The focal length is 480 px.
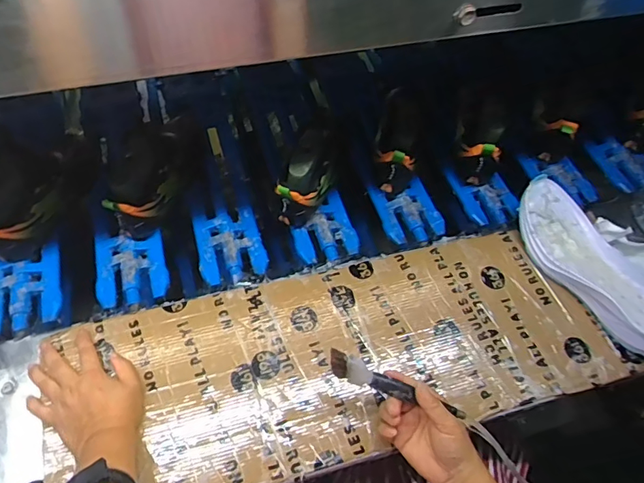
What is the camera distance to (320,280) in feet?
2.09

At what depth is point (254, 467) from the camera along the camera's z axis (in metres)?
0.51

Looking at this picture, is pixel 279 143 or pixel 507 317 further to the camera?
pixel 279 143

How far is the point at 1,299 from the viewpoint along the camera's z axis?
2.018 feet

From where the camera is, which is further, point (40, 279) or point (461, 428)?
point (40, 279)

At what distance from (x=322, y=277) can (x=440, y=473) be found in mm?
266

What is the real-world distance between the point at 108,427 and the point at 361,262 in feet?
1.19

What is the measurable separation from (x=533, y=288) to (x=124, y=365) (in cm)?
54.1

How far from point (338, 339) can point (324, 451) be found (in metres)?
0.13

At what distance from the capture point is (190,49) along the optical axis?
749mm

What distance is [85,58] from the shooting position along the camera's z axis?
0.67 metres

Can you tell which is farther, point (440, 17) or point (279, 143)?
point (279, 143)

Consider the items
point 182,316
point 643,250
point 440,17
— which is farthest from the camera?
point 643,250

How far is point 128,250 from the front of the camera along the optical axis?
66.1 centimetres

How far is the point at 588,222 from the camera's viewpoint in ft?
2.34

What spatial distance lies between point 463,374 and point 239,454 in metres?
0.28

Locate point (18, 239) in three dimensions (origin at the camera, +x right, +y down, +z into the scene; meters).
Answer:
(-0.390, -0.002, 0.597)

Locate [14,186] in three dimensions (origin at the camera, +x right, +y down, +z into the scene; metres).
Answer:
(-0.395, -0.071, 0.597)

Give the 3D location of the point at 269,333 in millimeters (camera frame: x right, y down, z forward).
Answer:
(-66, 113, 588)

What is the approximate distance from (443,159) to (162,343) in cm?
54.6

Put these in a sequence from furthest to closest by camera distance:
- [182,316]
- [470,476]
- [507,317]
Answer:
[507,317] > [182,316] > [470,476]

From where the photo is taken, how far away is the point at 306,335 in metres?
0.59

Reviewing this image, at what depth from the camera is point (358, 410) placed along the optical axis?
1.826 ft
